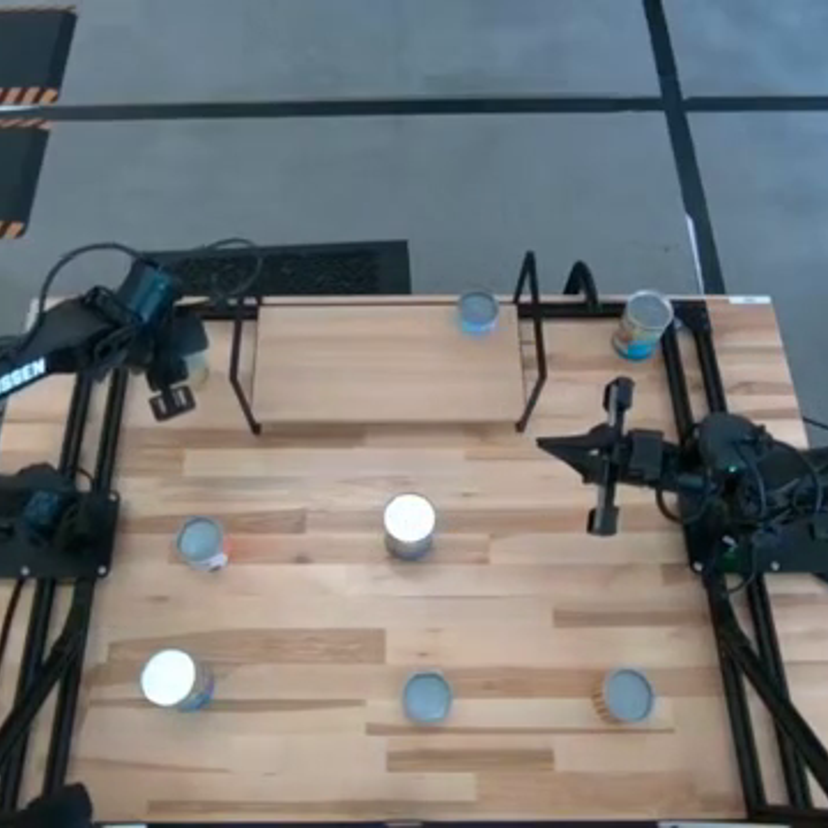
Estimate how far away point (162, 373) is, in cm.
97.9
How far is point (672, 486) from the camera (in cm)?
83.4
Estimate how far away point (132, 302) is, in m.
0.858
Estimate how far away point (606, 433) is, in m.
0.827
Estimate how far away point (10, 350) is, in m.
0.749
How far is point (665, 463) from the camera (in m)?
0.825
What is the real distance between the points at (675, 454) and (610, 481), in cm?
7.9
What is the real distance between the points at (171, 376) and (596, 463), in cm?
56.0
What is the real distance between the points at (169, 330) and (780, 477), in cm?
75.4
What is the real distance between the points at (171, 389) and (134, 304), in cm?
14.6
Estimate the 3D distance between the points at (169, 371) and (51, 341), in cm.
22.1
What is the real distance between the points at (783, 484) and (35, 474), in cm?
87.8
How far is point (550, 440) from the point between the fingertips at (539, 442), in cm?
1.4
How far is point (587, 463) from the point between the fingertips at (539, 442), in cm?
5.9
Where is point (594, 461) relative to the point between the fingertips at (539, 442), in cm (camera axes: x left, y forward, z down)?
-5.7, -2.5, 2.0
